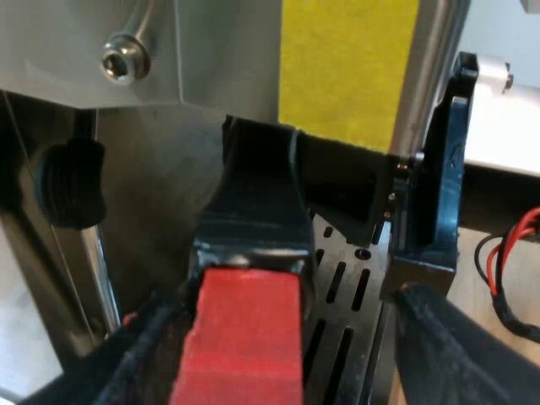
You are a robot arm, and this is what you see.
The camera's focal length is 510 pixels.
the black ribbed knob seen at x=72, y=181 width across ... 2.1cm.
